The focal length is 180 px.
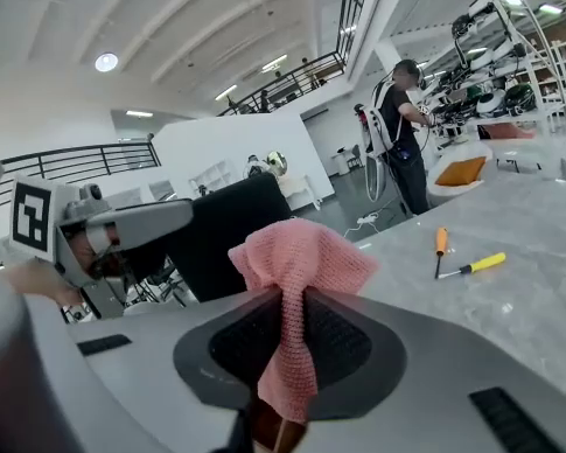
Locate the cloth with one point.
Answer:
(297, 272)

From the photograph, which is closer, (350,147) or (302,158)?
(302,158)

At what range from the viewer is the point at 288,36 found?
4.468m

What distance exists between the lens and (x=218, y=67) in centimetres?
494.2

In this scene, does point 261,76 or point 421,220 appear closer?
point 421,220

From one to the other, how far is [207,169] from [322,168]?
279.8cm

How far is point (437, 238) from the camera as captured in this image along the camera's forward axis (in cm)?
36.5

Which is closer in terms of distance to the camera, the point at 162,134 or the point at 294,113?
the point at 294,113

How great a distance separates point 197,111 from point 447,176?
8725 millimetres

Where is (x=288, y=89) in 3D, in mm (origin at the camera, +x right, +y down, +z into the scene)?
(135, -4229, 4473)

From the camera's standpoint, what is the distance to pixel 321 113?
4.980 meters

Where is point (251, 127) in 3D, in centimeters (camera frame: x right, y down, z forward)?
(-73.3, -218.5, 353.3)

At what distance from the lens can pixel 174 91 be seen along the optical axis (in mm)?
5133

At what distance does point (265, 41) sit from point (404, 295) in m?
8.119

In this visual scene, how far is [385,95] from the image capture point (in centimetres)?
97.6

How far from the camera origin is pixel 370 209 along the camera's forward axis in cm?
241.8

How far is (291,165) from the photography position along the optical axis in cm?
376.9

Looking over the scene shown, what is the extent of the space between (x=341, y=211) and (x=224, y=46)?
669.0 centimetres
